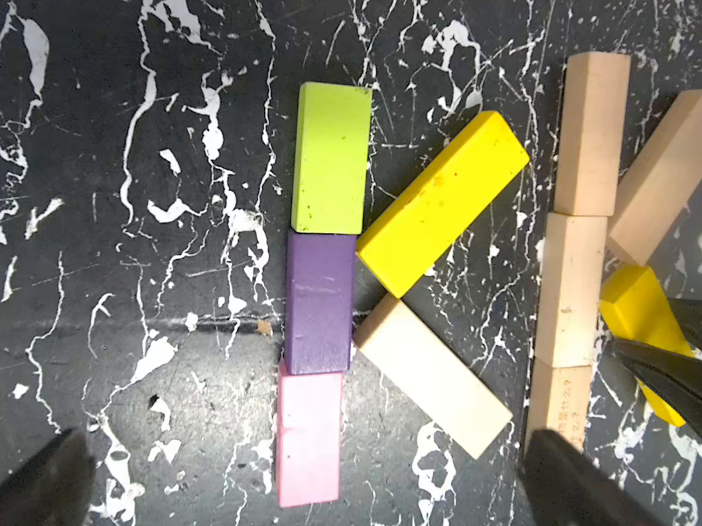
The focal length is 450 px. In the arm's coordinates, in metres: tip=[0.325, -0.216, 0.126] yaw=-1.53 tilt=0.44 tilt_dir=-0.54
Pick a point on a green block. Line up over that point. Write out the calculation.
Green block: pixel (334, 122)
Where the gripper would land: (253, 293)
Offset right in the image ≈ 0.034 m
Offset up in the image ≈ 0.073 m
Image right, in the arm's axes = (cos(yaw), sin(yaw)) = (cos(-1.53), sin(-1.53)) = (0.041, -0.999)
Image up, in the arm's axes = (-sin(yaw), cos(yaw)) = (0.999, 0.041)
Move = offset right · image right + offset up · image up = 0.034 · (0.041, -0.999) + 0.073 · (0.999, 0.041) = (0.074, -0.031) m
Target = tip + move = (0.325, -0.216) + (0.074, -0.031) = (0.399, -0.247) m
Distance to move = √(0.074² + (-0.031)²) = 0.080 m
Lined up before moving (within 0.02 m)? 0.080 ≥ 0.02, so no
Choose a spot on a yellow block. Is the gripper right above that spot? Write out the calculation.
Yellow block: pixel (484, 158)
Where the gripper would land: (253, 293)
Offset right in the image ≈ 0.106 m
Offset up in the image ≈ 0.058 m
Image right, in the arm's axes = (cos(yaw), sin(yaw)) = (cos(-1.53), sin(-1.53)) = (0.041, -0.999)
Image up, in the arm's axes = (-sin(yaw), cos(yaw)) = (0.999, 0.041)
Move = offset right · image right + offset up · image up = 0.106 · (0.041, -0.999) + 0.058 · (0.999, 0.041) = (0.062, -0.104) m
Target = tip + move = (0.325, -0.216) + (0.062, -0.104) = (0.387, -0.320) m
Distance to move = √(0.062² + (-0.104)²) = 0.121 m
Lined up (within 0.02 m)? 0.121 ≥ 0.02, so no
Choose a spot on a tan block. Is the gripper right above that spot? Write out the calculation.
Tan block: pixel (594, 94)
Where the gripper would land: (253, 293)
Offset right in the image ≈ 0.167 m
Offset up in the image ≈ 0.086 m
Image right, in the arm's axes = (cos(yaw), sin(yaw)) = (cos(-1.53), sin(-1.53)) = (0.041, -0.999)
Image up, in the arm's axes = (-sin(yaw), cos(yaw)) = (0.999, 0.041)
Move = offset right · image right + offset up · image up = 0.167 · (0.041, -0.999) + 0.086 · (0.999, 0.041) = (0.093, -0.163) m
Target = tip + move = (0.325, -0.216) + (0.093, -0.163) = (0.418, -0.379) m
Distance to move = √(0.093² + (-0.163)²) = 0.188 m
Lined up (within 0.02 m)? 0.188 ≥ 0.02, so no
